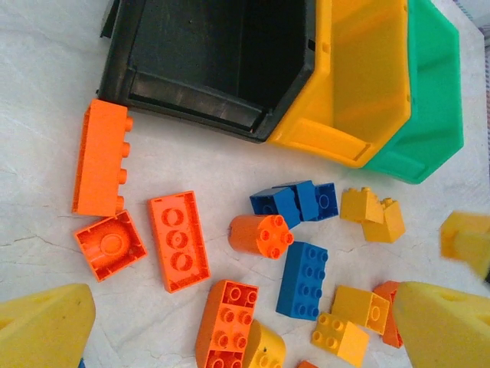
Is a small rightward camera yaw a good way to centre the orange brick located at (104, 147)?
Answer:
no
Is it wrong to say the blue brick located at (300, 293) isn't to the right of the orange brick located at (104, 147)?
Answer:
yes
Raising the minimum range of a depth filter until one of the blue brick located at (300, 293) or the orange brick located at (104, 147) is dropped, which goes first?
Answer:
the orange brick
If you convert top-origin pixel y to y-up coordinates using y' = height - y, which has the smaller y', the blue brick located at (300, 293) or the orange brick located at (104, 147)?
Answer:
the blue brick
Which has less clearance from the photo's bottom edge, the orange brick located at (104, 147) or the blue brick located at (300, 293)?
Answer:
the blue brick
